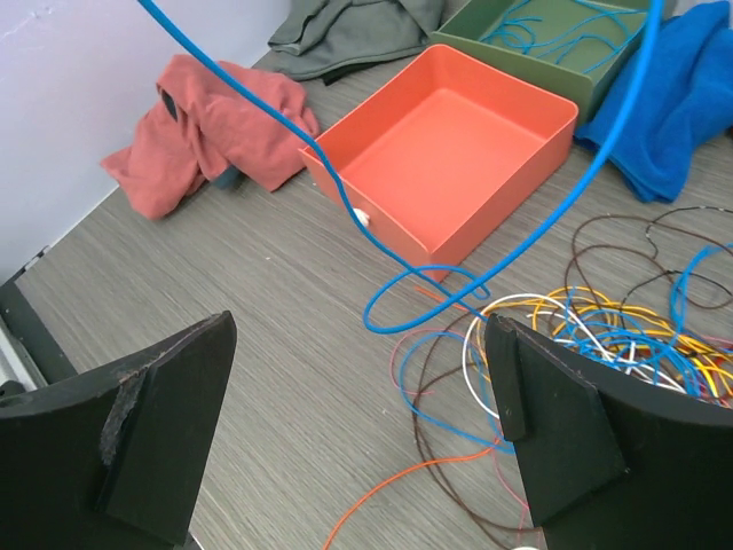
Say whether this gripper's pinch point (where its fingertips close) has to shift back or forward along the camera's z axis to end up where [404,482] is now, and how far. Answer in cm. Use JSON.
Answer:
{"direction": "forward", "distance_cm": 18.9}

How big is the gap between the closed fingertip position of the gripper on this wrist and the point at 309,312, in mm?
284

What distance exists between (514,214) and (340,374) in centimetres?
21.9

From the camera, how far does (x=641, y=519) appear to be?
2.79 inches

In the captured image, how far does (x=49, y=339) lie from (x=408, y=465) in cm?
42.0

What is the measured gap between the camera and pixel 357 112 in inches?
18.18

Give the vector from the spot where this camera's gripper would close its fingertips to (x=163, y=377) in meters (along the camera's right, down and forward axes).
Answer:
(-0.043, 0.005, -0.051)

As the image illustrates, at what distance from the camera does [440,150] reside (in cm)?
48.0

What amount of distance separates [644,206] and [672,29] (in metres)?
0.17

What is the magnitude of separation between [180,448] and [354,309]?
0.31 meters

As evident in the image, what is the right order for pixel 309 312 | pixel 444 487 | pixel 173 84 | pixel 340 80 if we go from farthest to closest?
pixel 340 80
pixel 173 84
pixel 309 312
pixel 444 487

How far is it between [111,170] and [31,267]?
0.16m

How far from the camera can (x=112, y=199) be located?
577 mm

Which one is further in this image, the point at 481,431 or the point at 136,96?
the point at 136,96

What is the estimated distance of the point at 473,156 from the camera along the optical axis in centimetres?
46.5

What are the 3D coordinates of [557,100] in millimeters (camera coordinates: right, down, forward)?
(170, -157, 401)

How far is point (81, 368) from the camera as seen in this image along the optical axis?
0.46 metres

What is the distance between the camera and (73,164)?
23.40 inches

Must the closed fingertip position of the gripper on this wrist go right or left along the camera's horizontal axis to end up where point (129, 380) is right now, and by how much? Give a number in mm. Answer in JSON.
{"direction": "left", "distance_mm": 44}

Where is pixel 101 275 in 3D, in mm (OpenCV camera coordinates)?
(-311, 1, 519)

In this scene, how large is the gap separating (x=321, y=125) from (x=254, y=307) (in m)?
0.24

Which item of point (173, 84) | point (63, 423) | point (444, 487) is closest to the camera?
point (63, 423)

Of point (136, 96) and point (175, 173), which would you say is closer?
point (175, 173)

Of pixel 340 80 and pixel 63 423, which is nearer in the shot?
pixel 63 423

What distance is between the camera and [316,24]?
59.6 cm

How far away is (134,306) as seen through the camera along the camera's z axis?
48.5 centimetres

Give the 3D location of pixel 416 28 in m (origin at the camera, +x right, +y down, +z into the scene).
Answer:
(0.060, -0.306, 0.553)
